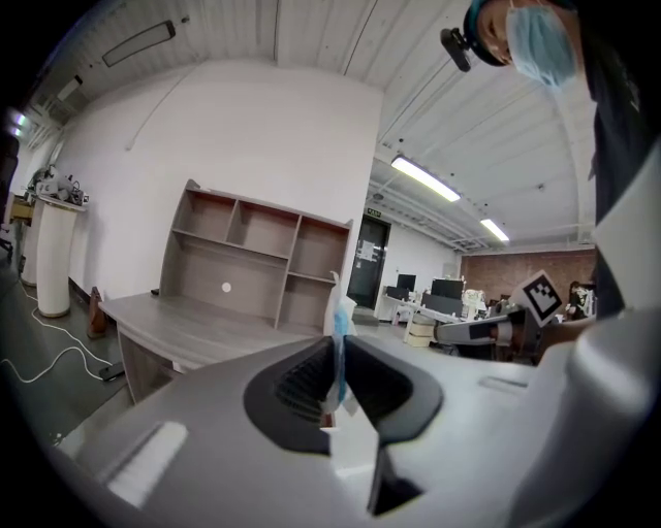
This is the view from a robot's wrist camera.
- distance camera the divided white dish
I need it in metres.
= not in frame
